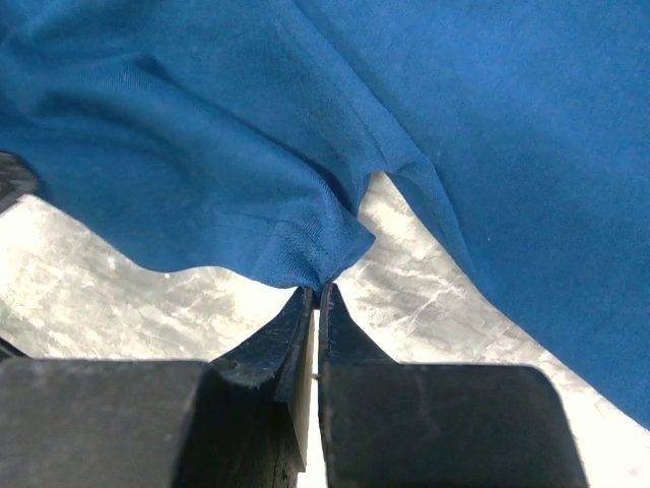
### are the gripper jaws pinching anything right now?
Yes, the tips have hold of a bit of the fabric.

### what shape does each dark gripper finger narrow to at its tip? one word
Point

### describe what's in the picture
A dark two-finger gripper is holding the edge of a piece of blue cloth spread over a pale, mottled surface.

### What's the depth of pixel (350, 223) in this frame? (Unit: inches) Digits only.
6.0

